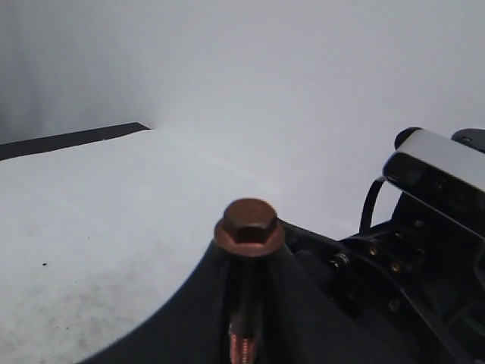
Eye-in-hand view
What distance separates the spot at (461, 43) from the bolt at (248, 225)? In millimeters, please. Around 622 millimeters.
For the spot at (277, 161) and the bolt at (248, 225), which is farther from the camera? It's the spot at (277, 161).
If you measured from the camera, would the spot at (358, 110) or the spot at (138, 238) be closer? It's the spot at (138, 238).
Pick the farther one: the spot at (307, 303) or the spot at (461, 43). Farther: the spot at (461, 43)
